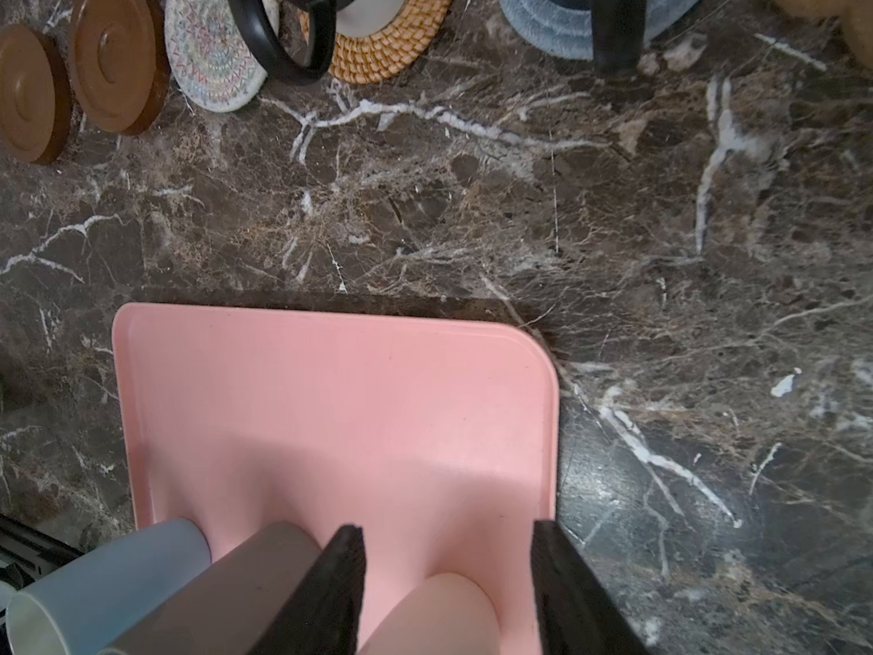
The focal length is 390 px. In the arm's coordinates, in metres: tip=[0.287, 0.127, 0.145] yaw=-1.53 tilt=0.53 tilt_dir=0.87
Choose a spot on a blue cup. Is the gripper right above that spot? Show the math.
Blue cup: at (69, 613)
Where the gripper would land: (539, 392)
Gap right in the picture ≈ -0.284 m
Gap up in the picture ≈ -0.147 m
Picture right, in the arm's axes = (cos(yaw), sin(yaw)) = (cos(-1.53), sin(-1.53)) = (0.041, -0.999)
Picture up, in the arm's axes = (-sin(yaw), cos(yaw)) = (0.999, 0.041)
Move = gap right × picture right + gap up × picture up = -0.284 × (0.041, -0.999) + (-0.147) × (0.999, 0.041) = (-0.158, 0.278) m
New position = tip + move = (0.287, 0.127) + (-0.158, 0.278) = (0.129, 0.405) m
Length of the move = √((-0.158)² + 0.278²) = 0.320 m
Lined up (within 0.02 m)? 0.320 ≥ 0.02, so no
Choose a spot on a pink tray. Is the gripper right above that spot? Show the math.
Pink tray: at (316, 420)
Where the gripper would land: (539, 392)
Gap right in the picture ≈ -0.157 m
Gap up in the picture ≈ -0.038 m
Picture right, in the arm's axes = (cos(yaw), sin(yaw)) = (cos(-1.53), sin(-1.53)) = (0.041, -0.999)
Picture up, in the arm's axes = (-sin(yaw), cos(yaw)) = (0.999, 0.041)
Move = gap right × picture right + gap up × picture up = -0.157 × (0.041, -0.999) + (-0.038) × (0.999, 0.041) = (-0.044, 0.155) m
New position = tip + move = (0.287, 0.127) + (-0.044, 0.155) = (0.243, 0.282) m
Length of the move = √((-0.044)² + 0.155²) = 0.161 m
Lined up (within 0.02 m)? 0.161 ≥ 0.02, so no
